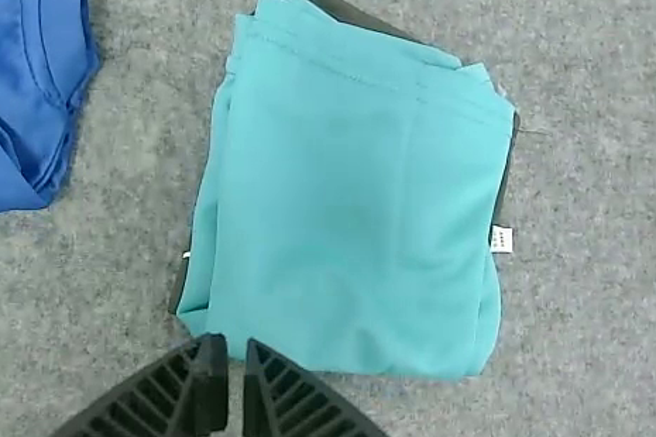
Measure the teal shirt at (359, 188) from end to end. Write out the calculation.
Real size ≈ 16.3 cm
Endpoints: (329, 371), (386, 34)
Size in the image = sqrt((386 - 329)^2 + (371 - 34)^2) = 342 px
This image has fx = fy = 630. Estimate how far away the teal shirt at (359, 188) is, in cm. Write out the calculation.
Depth = focal length * real size / size in the image = 630 * 16.3 / 342 = 30.0 cm
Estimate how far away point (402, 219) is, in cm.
30.8
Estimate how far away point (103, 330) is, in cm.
29.7
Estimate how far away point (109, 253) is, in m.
0.303
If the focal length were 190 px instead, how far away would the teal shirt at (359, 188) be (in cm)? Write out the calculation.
Depth = focal length * real size / size in the image = 190 * 16.3 / 342 = 9.1 cm
